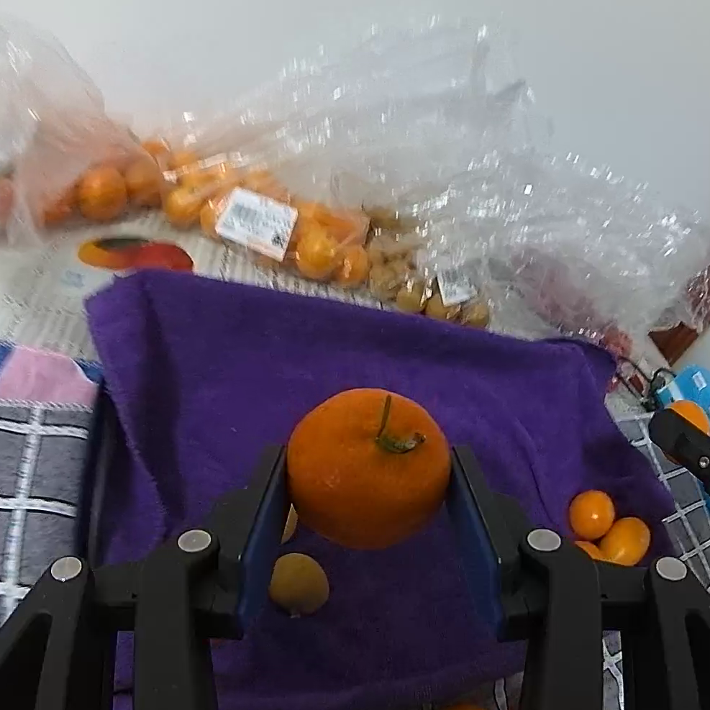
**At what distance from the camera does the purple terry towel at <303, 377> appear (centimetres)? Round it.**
25 centimetres

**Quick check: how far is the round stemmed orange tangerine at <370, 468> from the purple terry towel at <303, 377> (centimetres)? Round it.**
16 centimetres

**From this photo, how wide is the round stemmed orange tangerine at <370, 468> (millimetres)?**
39 millimetres

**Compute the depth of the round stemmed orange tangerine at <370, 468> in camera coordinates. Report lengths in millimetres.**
96 millimetres

